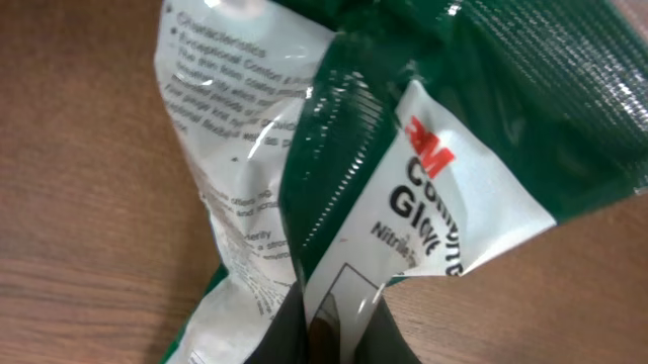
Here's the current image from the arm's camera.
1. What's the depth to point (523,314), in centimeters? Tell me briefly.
The estimated depth of point (523,314) from the camera is 24.1 centimeters.
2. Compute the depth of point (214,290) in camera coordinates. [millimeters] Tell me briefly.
The distance from the camera to point (214,290) is 173 millimeters.
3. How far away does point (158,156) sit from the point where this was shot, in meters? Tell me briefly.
Relative to the camera, point (158,156) sits at a depth of 0.163 meters.
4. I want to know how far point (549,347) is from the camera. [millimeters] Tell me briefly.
In this image, the depth of point (549,347) is roughly 252 millimeters.
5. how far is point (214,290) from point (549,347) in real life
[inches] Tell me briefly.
Point (549,347) and point (214,290) are 10.0 inches apart.
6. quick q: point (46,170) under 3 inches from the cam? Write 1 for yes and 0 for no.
0
